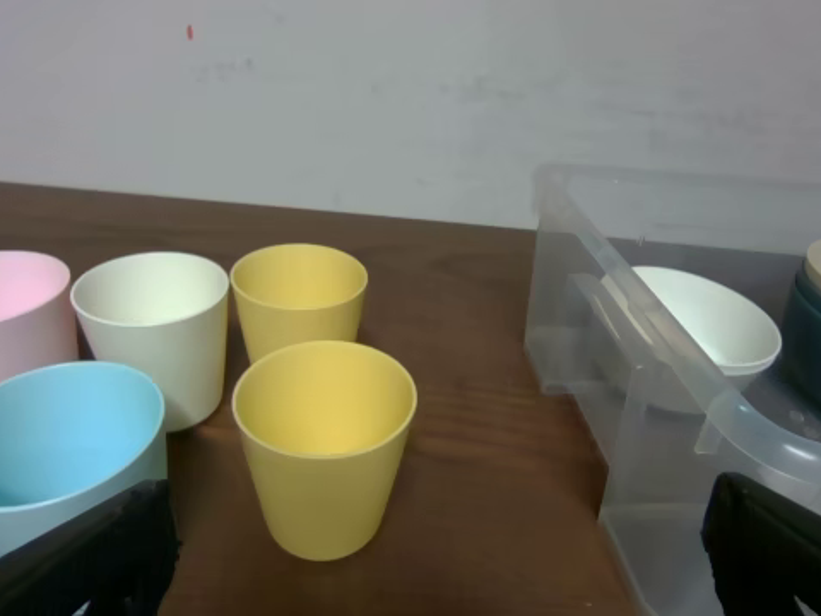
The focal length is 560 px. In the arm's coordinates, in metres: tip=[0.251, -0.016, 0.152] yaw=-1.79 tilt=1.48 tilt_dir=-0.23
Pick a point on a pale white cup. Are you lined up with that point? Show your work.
Pale white cup: at (149, 298)
Spot straight below the gripper: below the picture
Offset right in the picture ~ -0.151 m
Offset up in the picture ~ 0.216 m
Picture right, in the arm's axes = (cos(yaw), sin(yaw)) = (cos(-1.79), sin(-1.79)) = (-0.217, -0.976)
Picture up, in the arm's axes = (-sin(yaw), cos(yaw)) = (0.976, -0.217)
Move = offset right * picture right + offset up * picture up = -0.151 * (-0.217, -0.976) + 0.216 * (0.976, -0.217) = (0.244, 0.101) m
New position = tip + move = (0.251, -0.016) + (0.244, 0.101) = (0.495, 0.085) m
Length of the move = sqrt(0.244**2 + 0.101**2) = 0.264 m
Lined up (within 0.02 m)? 0.264 >= 0.02, so no
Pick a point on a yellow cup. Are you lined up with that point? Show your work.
Yellow cup: at (325, 396)
Spot straight below the gripper: below the picture
Offset right in the picture ~ -0.037 m
Offset up in the picture ~ 0.147 m
Picture right, in the arm's axes = (cos(yaw), sin(yaw)) = (cos(-1.79), sin(-1.79)) = (-0.217, -0.976)
Picture up, in the arm's axes = (-sin(yaw), cos(yaw)) = (0.976, -0.217)
Move = offset right * picture right + offset up * picture up = -0.037 * (-0.217, -0.976) + 0.147 * (0.976, -0.217) = (0.152, 0.004) m
New position = tip + move = (0.251, -0.016) + (0.152, 0.004) = (0.403, -0.012) m
Length of the move = sqrt(0.152**2 + 0.004**2) = 0.152 m
Lined up (within 0.02 m)? 0.152 >= 0.02, so no
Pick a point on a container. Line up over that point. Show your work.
Container: at (727, 230)
Spot straight below the gripper: below the picture
Offset right in the picture ~ 0.226 m
Offset up in the picture ~ 0.309 m
Picture right, in the arm's axes = (cos(yaw), sin(yaw)) = (cos(-1.79), sin(-1.79)) = (-0.217, -0.976)
Picture up, in the arm's axes = (-sin(yaw), cos(yaw)) = (0.976, -0.217)
Move = offset right * picture right + offset up * picture up = 0.226 * (-0.217, -0.976) + 0.309 * (0.976, -0.217) = (0.253, -0.288) m
New position = tip + move = (0.251, -0.016) + (0.253, -0.288) = (0.504, -0.304) m
Length of the move = sqrt(0.253**2 + (-0.288)**2) = 0.383 m
Already lined up (within 0.02 m)? 0.383 >= 0.02, so no
